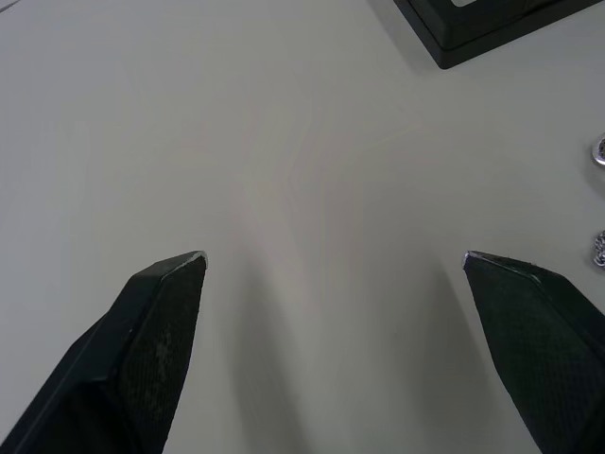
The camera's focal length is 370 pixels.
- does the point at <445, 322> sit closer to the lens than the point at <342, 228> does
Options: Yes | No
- Yes
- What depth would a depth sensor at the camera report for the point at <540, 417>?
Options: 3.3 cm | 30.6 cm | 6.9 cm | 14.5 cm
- 6.9 cm
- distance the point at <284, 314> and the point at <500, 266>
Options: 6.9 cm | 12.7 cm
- 6.9 cm
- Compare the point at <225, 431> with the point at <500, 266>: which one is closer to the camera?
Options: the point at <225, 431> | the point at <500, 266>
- the point at <500, 266>
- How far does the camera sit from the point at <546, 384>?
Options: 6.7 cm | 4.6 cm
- 6.7 cm
